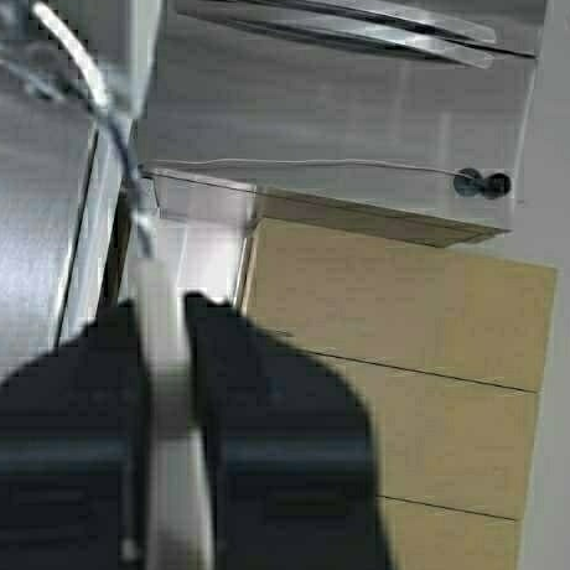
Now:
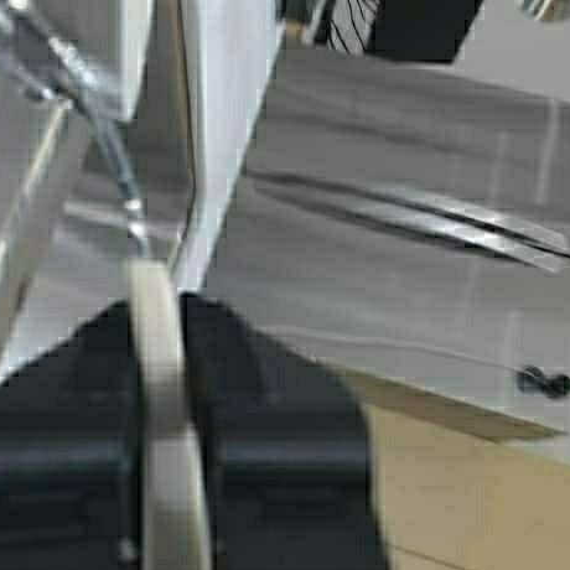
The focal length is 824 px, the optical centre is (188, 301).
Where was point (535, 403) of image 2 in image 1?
[476, 205]
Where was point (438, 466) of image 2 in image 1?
[380, 275]
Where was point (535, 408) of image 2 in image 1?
[476, 210]
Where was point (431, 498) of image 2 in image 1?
[376, 307]
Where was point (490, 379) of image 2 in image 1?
[426, 185]
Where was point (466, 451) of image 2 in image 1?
[406, 257]
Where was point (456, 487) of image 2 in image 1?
[399, 293]
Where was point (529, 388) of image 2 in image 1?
[469, 190]
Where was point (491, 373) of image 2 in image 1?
[426, 179]
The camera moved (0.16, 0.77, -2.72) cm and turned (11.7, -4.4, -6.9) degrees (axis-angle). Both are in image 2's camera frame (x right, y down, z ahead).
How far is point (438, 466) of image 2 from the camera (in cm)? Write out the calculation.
Match in image 1: (380, 275)
Lens distortion: small
Without the rotation = (380, 275) rotated by (-11.7, 4.4, 6.9) degrees = (444, 474)
Shift in y = 474 − 466 = 8 px, too small to triangulate
Estimated depth ≈ 156.8 cm
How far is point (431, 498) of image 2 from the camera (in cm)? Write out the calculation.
Match in image 1: (376, 307)
Lens distortion: small
Without the rotation = (376, 307) rotated by (-11.7, 4.4, 6.9) degrees = (437, 507)
Shift in y = 507 − 498 = 9 px, too small to triangulate
Estimated depth ≈ 155.8 cm
